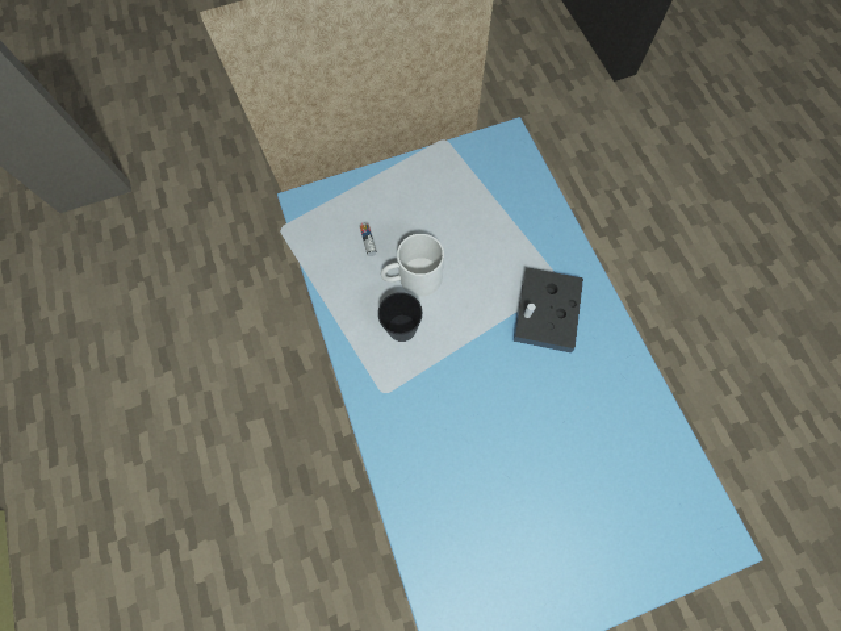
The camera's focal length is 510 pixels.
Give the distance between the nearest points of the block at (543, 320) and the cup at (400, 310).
0.181 m
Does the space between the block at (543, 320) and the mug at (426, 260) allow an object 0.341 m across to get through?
no
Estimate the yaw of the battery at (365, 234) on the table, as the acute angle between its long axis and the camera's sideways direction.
74 deg
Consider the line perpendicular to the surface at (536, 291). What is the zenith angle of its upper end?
0 deg
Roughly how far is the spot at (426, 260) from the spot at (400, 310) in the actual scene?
0.127 m
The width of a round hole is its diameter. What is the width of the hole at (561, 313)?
0.021 m
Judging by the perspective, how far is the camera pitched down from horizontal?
70 deg
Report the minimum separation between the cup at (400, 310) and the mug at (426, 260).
0.031 m
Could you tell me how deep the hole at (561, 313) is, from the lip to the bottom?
0.015 m
